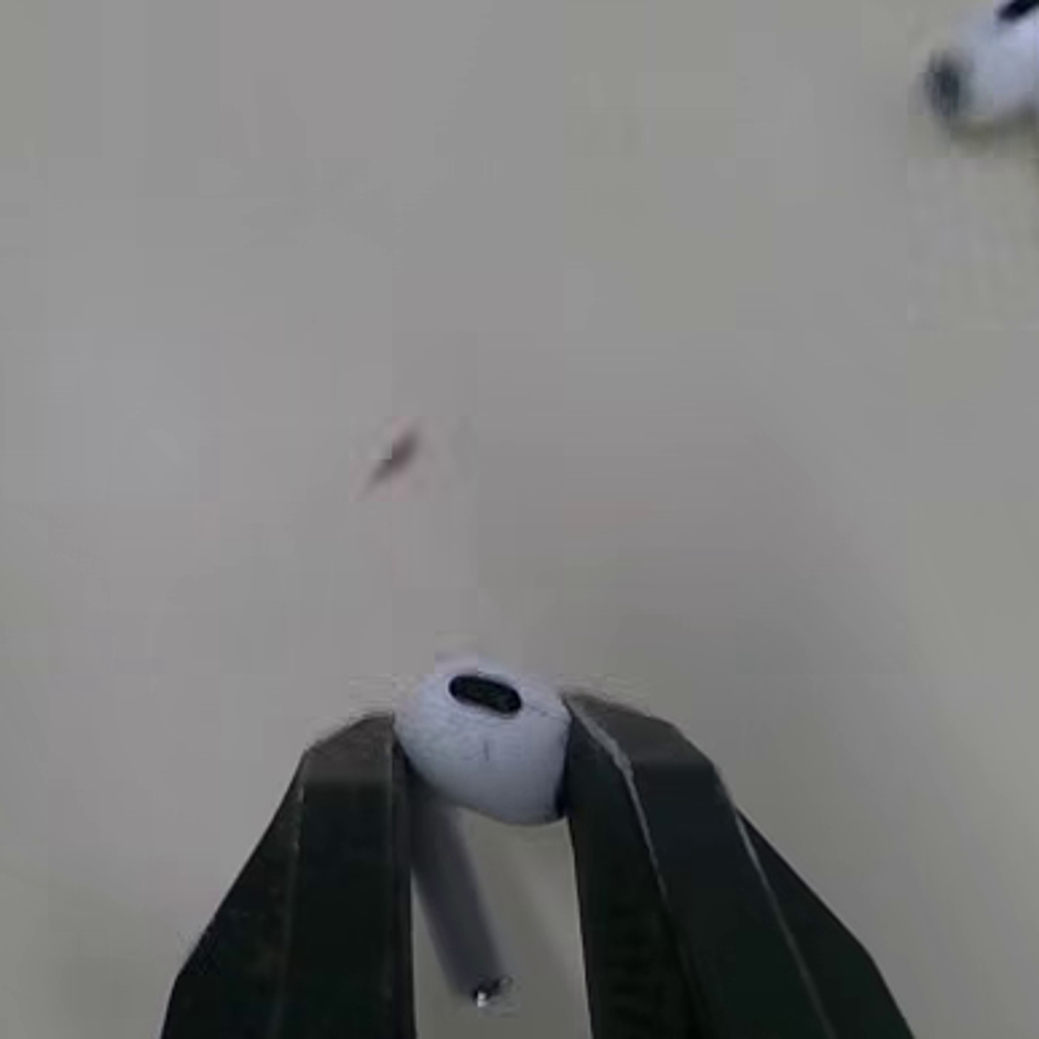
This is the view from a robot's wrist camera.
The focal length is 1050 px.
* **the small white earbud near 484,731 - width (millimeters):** 15
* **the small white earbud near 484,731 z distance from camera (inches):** 4
